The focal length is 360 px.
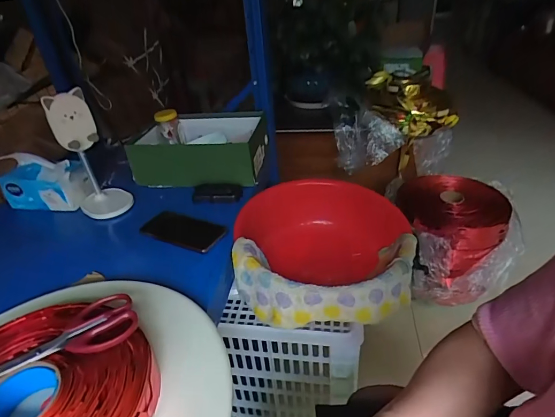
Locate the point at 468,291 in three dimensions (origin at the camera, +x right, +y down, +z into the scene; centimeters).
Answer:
(64.9, 28.3, 123.2)

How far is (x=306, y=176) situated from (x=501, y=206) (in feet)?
2.594

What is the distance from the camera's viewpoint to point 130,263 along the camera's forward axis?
32.73 inches

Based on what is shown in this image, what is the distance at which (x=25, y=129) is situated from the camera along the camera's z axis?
1056 mm

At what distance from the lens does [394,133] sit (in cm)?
137.8

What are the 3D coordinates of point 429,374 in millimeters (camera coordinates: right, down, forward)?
(144, 157, 343)

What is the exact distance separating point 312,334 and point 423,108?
107.7cm

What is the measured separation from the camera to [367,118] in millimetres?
1382

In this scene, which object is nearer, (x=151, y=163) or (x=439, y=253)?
(x=151, y=163)

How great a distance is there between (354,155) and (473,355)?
1.221 metres

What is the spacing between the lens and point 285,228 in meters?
0.794

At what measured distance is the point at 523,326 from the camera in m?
0.298

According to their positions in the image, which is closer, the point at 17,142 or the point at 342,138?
the point at 17,142

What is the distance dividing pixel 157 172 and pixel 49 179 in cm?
22.5

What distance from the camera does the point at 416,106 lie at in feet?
4.510

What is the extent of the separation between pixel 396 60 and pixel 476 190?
2.523 feet

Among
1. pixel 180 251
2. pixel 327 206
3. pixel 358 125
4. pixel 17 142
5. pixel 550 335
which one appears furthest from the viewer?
pixel 358 125

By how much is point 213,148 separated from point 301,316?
41.5 centimetres

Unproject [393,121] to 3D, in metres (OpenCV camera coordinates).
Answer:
(0.444, -0.332, 1.386)

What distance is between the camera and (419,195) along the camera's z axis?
50.02 inches

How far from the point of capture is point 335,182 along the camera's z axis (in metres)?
0.793

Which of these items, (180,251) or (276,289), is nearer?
(276,289)

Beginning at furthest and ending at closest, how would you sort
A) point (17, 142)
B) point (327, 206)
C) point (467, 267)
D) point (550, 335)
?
point (467, 267)
point (17, 142)
point (327, 206)
point (550, 335)
